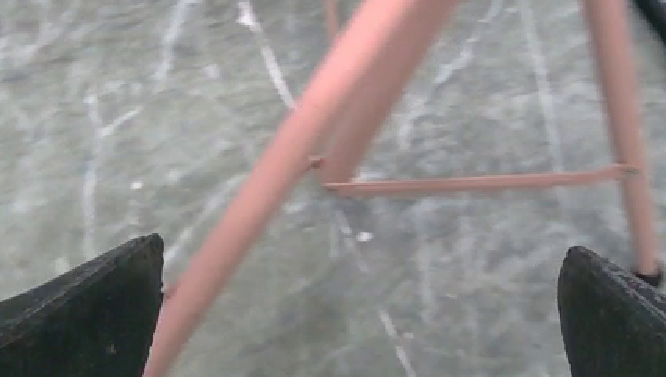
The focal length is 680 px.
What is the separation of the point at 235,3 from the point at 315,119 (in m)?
0.27

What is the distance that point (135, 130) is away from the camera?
384 mm

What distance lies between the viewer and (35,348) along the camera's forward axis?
0.10 m

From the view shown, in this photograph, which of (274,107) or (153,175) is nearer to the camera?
(153,175)

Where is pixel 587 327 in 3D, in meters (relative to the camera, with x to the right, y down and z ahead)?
(0.048, 0.026, 0.124)

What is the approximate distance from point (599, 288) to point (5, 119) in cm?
33.8

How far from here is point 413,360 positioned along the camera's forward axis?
0.37 metres

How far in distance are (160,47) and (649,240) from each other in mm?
307

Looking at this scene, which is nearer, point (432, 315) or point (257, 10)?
point (432, 315)

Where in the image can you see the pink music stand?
(352, 93)

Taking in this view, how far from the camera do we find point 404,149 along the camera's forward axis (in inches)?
16.67

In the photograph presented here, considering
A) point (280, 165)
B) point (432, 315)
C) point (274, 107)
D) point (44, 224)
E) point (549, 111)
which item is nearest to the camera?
point (280, 165)

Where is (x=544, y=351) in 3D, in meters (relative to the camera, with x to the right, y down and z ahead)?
(0.124, 0.095, 0.387)

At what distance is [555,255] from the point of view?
1.370ft

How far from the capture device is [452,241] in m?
0.40

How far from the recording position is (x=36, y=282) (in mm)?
337

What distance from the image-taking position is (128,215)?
36.3 centimetres

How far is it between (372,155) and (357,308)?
9.8 cm
